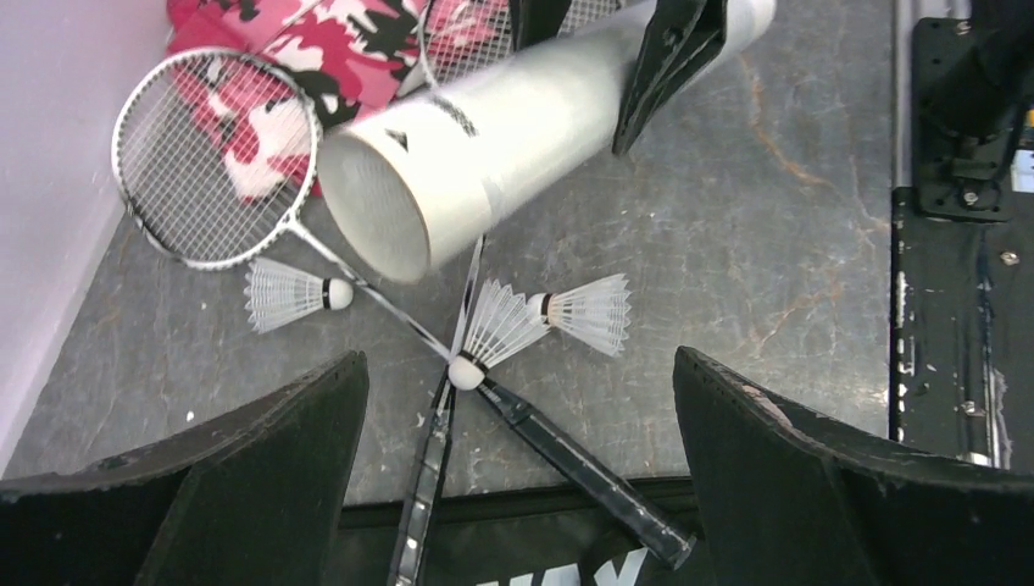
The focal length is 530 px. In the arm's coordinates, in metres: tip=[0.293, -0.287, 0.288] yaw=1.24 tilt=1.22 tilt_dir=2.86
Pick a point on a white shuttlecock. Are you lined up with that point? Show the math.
White shuttlecock: at (289, 293)
Spot straight below the gripper: (574, 433)
Gap right in the picture ≈ -0.225 m
Gap up in the picture ≈ 0.110 m
Picture right, in the arm's axes = (cos(yaw), sin(yaw)) = (cos(1.24), sin(1.24)) = (0.325, 0.946)
Picture up, in the arm's axes = (-sin(yaw), cos(yaw)) = (-0.946, 0.325)
Move = gap right * picture right + gap up * picture up = -0.225 * (0.325, 0.946) + 0.110 * (-0.946, 0.325) = (-0.177, -0.177) m
Target = tip + move = (0.293, -0.287) + (-0.177, -0.177) = (0.116, -0.464) m
Length of the move = sqrt((-0.177)^2 + (-0.177)^2) = 0.250 m
Lined up (within 0.02 m)? 0.250 >= 0.02, so no
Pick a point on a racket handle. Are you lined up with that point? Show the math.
Racket handle: at (662, 536)
Spot straight below the gripper: (574, 433)
Gap right in the picture ≈ 0.059 m
Gap up in the picture ≈ -0.072 m
Picture right, in the arm's axes = (cos(yaw), sin(yaw)) = (cos(1.24), sin(1.24)) = (0.325, 0.946)
Picture up, in the arm's axes = (-sin(yaw), cos(yaw)) = (-0.946, 0.325)
Move = gap right * picture right + gap up * picture up = 0.059 * (0.325, 0.946) + (-0.072) * (-0.946, 0.325) = (0.087, 0.032) m
Target = tip + move = (0.293, -0.287) + (0.087, 0.032) = (0.380, -0.255) m
Length of the move = sqrt(0.087^2 + 0.032^2) = 0.093 m
Lined up (within 0.02 m)? 0.093 >= 0.02, so no
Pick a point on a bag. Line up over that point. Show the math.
Bag: at (526, 537)
Spot straight below the gripper: (574, 433)
Gap right in the picture ≈ -0.038 m
Gap up in the picture ≈ -0.074 m
Picture right, in the arm's axes = (cos(yaw), sin(yaw)) = (cos(1.24), sin(1.24)) = (0.325, 0.946)
Picture up, in the arm's axes = (-sin(yaw), cos(yaw)) = (-0.946, 0.325)
Move = gap right * picture right + gap up * picture up = -0.038 * (0.325, 0.946) + (-0.074) * (-0.946, 0.325) = (0.058, -0.060) m
Target = tip + move = (0.293, -0.287) + (0.058, -0.060) = (0.351, -0.347) m
Length of the move = sqrt(0.058^2 + (-0.060)^2) = 0.083 m
Already lined up (within 0.02 m)? 0.083 >= 0.02, so no
